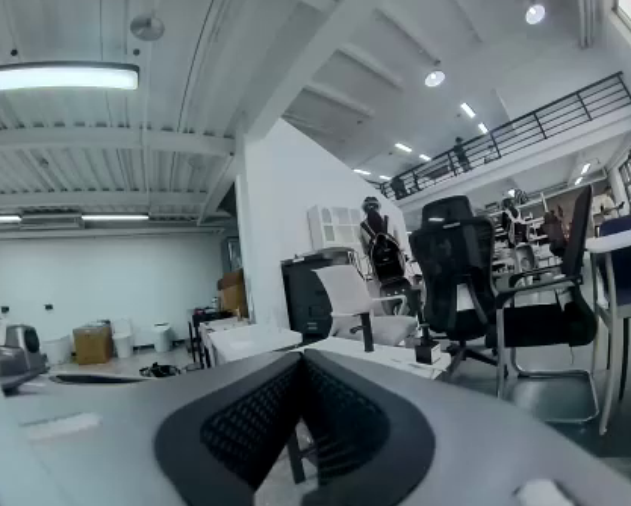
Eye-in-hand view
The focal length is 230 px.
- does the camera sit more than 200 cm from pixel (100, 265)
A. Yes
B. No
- A.
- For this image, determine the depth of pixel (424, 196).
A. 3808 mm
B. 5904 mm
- B.
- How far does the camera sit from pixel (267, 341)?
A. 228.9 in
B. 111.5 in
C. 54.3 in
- C.
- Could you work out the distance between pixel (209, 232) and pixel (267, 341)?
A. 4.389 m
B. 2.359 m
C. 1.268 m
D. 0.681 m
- A.
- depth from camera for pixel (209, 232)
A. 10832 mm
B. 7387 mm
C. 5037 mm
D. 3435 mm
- C.
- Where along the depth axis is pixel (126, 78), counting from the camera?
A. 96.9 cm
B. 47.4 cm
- A.
